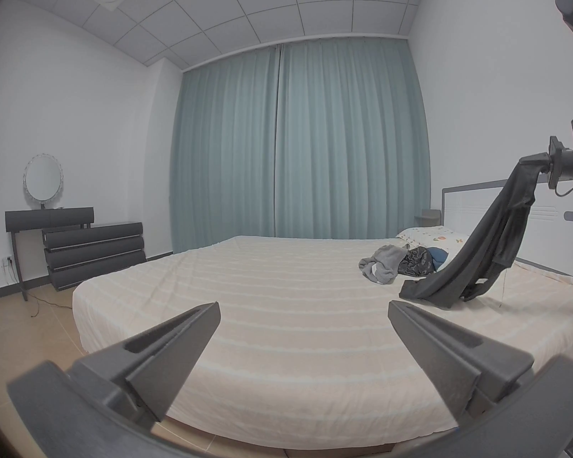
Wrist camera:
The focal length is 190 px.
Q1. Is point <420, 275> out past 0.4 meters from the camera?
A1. yes

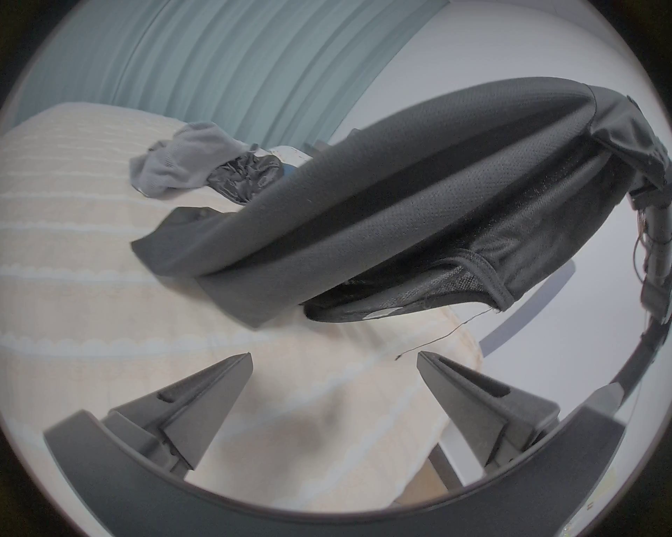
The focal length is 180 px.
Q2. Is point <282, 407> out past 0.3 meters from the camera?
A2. no

